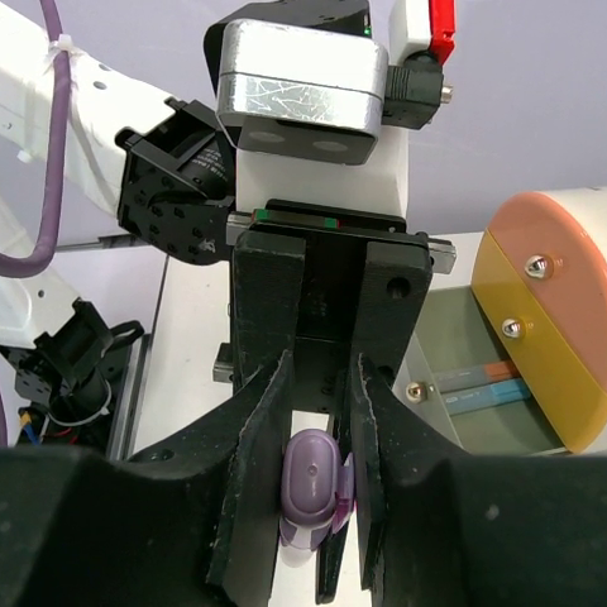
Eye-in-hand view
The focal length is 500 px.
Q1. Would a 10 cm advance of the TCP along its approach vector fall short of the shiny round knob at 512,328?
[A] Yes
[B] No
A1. A

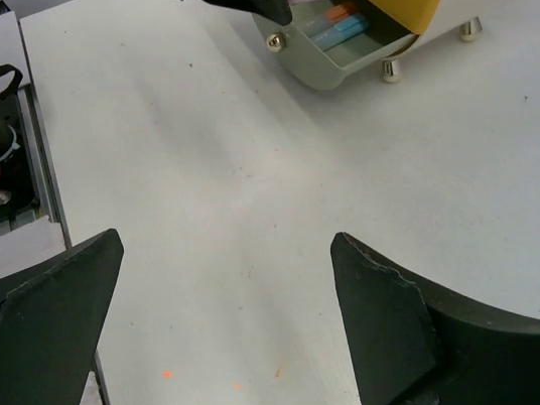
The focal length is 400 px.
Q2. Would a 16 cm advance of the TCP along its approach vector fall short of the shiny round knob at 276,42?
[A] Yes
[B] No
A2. A

